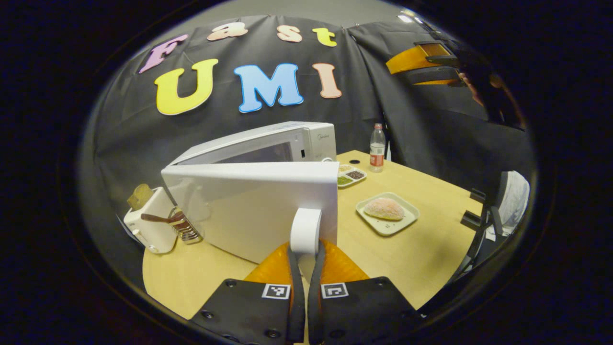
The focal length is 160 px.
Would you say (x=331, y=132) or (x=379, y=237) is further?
(x=331, y=132)

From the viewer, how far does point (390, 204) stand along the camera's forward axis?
0.395 m

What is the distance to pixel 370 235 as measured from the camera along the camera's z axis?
334mm

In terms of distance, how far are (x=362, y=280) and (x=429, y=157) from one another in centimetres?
115.1

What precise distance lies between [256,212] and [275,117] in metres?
0.687

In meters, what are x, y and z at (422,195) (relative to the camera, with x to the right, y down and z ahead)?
(0.418, 0.084, 0.434)

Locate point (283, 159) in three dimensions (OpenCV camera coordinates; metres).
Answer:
(-0.063, -0.047, 0.397)

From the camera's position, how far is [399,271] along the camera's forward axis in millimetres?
215

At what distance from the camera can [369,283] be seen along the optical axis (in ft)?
0.195

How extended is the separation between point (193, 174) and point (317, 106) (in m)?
0.827

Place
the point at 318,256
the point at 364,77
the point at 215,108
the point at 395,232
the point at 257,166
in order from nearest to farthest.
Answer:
the point at 318,256, the point at 257,166, the point at 395,232, the point at 215,108, the point at 364,77

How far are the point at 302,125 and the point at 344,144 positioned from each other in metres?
0.661

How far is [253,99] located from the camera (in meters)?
0.623

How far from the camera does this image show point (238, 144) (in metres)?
0.297

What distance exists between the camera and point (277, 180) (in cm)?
12.2

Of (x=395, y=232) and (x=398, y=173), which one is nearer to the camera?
(x=395, y=232)

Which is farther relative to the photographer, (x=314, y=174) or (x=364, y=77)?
(x=364, y=77)

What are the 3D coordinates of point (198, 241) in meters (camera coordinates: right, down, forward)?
(-0.338, 0.233, 0.345)

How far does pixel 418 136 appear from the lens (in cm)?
81.0

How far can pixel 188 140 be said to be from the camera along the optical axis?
1.672ft

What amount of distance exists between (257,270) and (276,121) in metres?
0.754

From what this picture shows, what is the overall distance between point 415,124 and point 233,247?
3.795 feet

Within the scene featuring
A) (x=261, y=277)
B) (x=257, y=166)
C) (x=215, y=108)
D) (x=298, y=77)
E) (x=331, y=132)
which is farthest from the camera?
(x=298, y=77)
